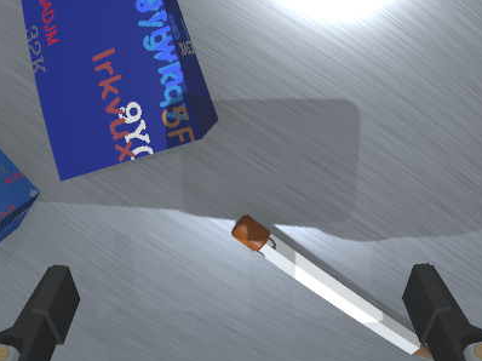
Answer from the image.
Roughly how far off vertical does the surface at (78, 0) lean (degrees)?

78

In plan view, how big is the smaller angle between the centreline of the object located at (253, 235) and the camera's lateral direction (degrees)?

37

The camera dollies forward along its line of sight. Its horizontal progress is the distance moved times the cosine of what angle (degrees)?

66

